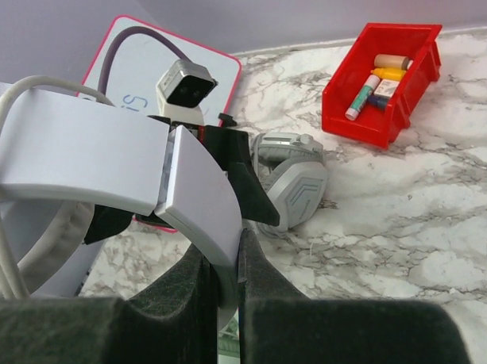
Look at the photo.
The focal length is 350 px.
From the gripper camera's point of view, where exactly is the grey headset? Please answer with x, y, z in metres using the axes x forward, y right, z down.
0.523, 0.066, -0.062
